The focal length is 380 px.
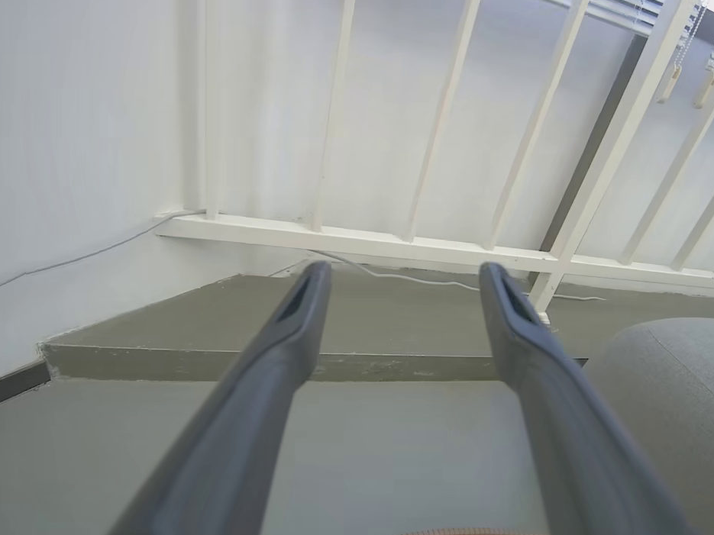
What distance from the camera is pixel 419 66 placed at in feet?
2.634

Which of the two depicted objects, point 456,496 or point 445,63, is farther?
point 445,63

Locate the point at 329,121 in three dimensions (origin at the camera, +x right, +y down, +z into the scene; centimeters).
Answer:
(-4.6, -24.5, 62.4)

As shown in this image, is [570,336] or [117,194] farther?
[570,336]

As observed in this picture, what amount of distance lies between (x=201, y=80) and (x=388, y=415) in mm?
647

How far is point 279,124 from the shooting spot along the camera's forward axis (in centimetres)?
76.4

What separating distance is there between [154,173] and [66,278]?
0.207 meters

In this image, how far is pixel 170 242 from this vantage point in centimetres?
70.8

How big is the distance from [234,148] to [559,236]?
2.373 feet

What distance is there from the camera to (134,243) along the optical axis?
0.657 m

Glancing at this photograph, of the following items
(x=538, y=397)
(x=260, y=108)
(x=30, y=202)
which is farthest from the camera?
(x=260, y=108)

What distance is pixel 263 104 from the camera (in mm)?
716

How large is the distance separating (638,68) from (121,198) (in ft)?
3.105

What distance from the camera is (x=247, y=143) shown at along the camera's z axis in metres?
0.736

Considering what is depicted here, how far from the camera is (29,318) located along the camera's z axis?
0.582 meters

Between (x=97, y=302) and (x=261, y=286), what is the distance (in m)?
0.300

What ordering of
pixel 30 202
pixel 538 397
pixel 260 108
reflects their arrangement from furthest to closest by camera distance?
pixel 260 108, pixel 30 202, pixel 538 397

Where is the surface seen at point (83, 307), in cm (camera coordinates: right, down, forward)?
(-44.7, 6.6, 64.3)

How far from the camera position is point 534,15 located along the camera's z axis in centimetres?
75.8

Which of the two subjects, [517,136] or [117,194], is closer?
[117,194]

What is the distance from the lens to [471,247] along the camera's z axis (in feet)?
2.576

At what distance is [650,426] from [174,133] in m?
0.830

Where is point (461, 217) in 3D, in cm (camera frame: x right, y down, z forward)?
(29.1, -14.1, 101.8)
